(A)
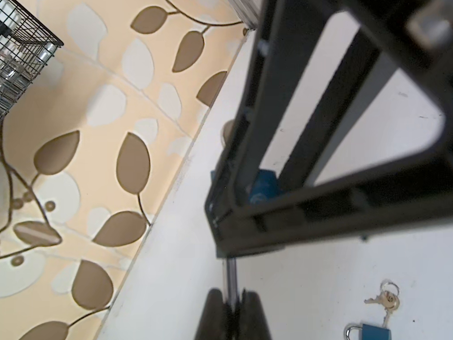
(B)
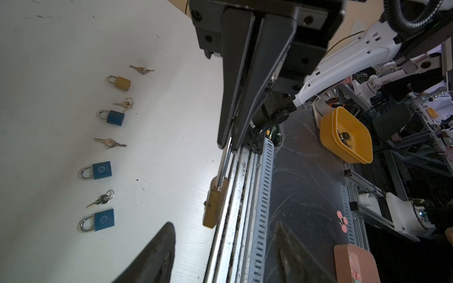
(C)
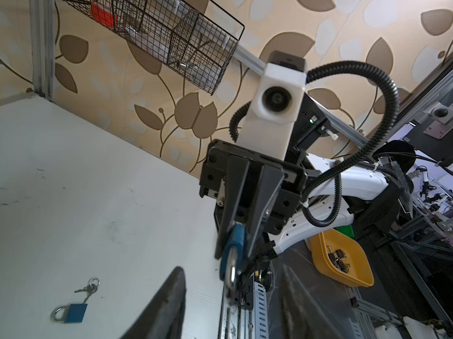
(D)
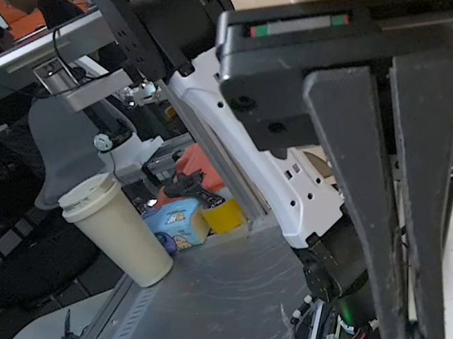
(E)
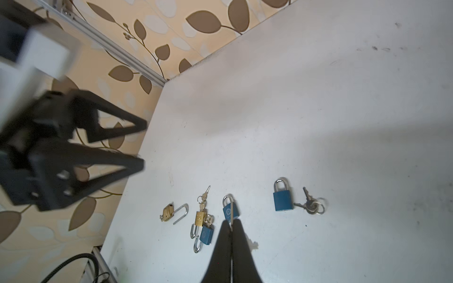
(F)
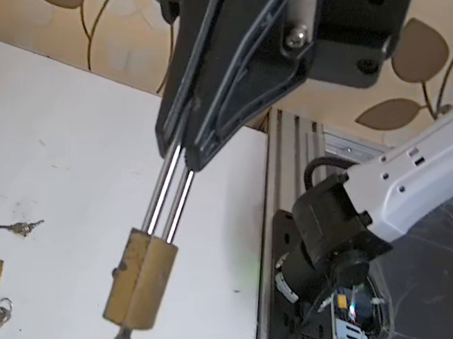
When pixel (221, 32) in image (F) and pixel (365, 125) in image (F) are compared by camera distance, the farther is pixel (365, 125) in image (F).
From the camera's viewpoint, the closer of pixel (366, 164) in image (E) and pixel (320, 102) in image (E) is pixel (366, 164) in image (E).
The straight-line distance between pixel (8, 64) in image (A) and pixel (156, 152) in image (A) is thirty-four centimetres.
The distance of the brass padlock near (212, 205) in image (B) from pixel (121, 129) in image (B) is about twenty-nine centimetres.
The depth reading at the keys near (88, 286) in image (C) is thirty-six centimetres.
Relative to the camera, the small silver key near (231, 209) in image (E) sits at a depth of twenty-seven centimetres.
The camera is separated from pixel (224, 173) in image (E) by thirty-three centimetres.
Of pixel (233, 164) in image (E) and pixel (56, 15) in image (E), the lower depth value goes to pixel (233, 164) in image (E).
